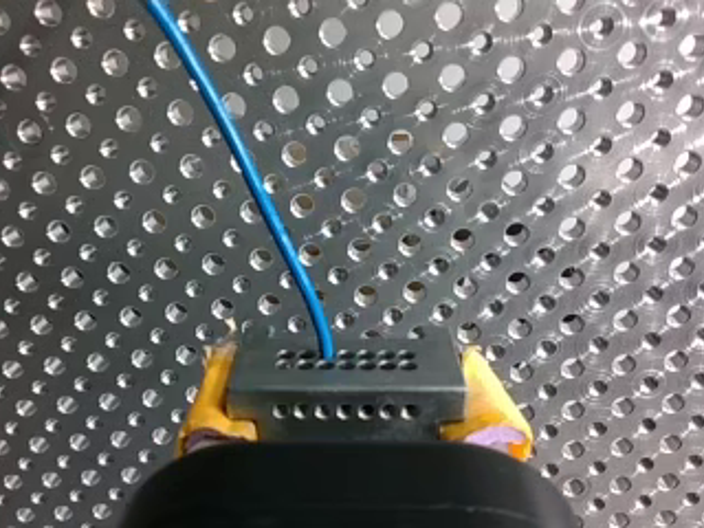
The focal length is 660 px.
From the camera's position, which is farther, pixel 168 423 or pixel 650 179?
pixel 168 423

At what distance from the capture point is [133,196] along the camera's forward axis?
0.259 metres

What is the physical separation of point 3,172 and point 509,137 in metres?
0.195

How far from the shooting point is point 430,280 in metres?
0.265

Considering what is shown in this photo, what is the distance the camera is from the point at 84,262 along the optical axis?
0.889 feet

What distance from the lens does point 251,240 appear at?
26.3 cm

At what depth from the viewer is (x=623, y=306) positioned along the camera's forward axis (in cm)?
26.4

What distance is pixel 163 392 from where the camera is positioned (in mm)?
291

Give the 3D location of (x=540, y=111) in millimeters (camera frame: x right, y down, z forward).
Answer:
(67, -54, 239)

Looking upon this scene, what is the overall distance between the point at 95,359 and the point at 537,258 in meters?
0.193

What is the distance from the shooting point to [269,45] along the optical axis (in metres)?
0.237

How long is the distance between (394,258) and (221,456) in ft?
0.608

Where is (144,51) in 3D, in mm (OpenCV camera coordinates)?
(-75, -77, 240)

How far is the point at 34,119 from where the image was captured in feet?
0.824

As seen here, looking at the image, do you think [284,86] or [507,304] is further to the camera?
[507,304]

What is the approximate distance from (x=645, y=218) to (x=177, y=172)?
0.583 feet

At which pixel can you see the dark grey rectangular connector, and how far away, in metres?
(346,386), 0.113 metres

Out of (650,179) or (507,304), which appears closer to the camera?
(650,179)
